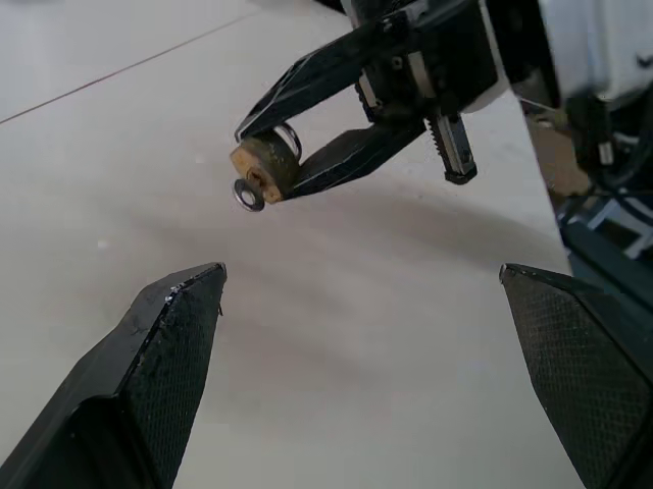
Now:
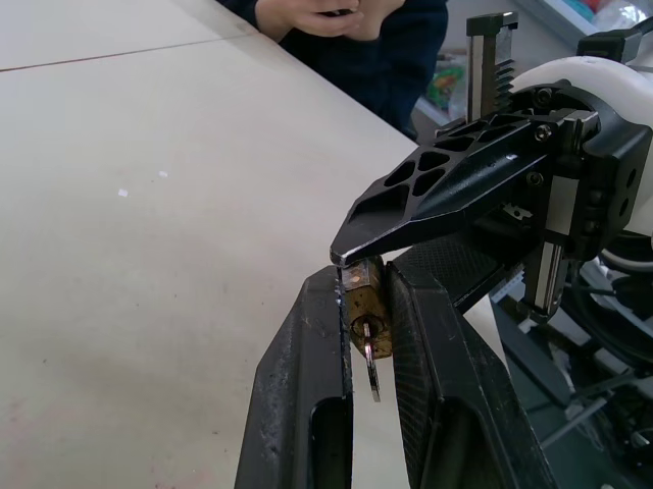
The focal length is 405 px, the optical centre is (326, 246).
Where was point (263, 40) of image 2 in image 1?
[303, 0]
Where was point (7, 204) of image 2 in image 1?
[120, 178]
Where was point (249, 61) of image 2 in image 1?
[292, 24]
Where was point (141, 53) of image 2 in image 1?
[195, 40]
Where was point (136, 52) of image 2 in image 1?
[191, 40]
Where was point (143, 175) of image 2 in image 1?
[213, 142]
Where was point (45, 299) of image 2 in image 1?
[158, 240]
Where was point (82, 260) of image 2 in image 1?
[178, 211]
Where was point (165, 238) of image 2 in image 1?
hidden
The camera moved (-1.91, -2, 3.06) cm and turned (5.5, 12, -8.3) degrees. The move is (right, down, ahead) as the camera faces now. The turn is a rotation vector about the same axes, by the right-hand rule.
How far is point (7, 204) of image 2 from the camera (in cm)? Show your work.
Same point in image 1: (120, 178)
Lens distortion: small
With the camera's turn undone = (120, 178) rotated by (-5.5, -12, 8.3) degrees = (15, 172)
Parallax in y = 172 - 204 = -32 px
Pixels from centre = 172 - 246 = -74 px
Depth = (focal length × move down - pixels from centre × move ahead) / parallax = (405 × (-2) - (-74) × 3.06) / (-32) = (-810 - (-226.44)) / (-32) = -583.56 / (-32) = 18.2 cm
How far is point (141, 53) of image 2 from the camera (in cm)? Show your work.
Same point in image 1: (195, 40)
Lens distortion: small
With the camera's turn undone = (195, 40) rotated by (-5.5, -12, 8.3) degrees = (133, 48)
Parallax in x = 133 - 141 = -8 px, too small to triangulate
Estimated depth ≈ 34.9 cm
